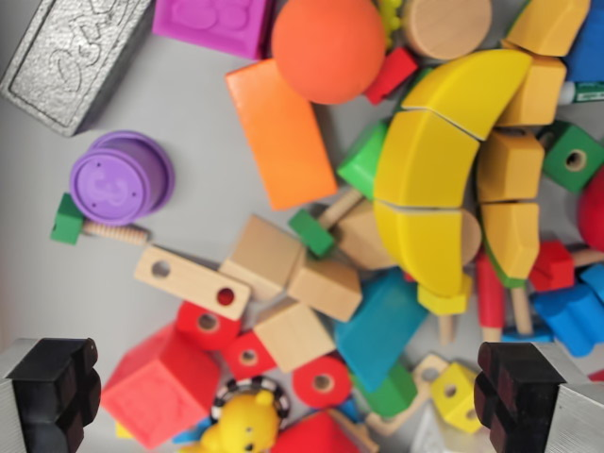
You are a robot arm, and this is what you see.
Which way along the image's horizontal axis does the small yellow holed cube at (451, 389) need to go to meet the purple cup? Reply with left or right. Left
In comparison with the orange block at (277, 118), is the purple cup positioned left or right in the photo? Left
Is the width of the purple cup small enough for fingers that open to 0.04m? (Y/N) N
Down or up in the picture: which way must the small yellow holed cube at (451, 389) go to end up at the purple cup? Up
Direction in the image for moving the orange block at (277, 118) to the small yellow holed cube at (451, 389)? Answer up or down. Down
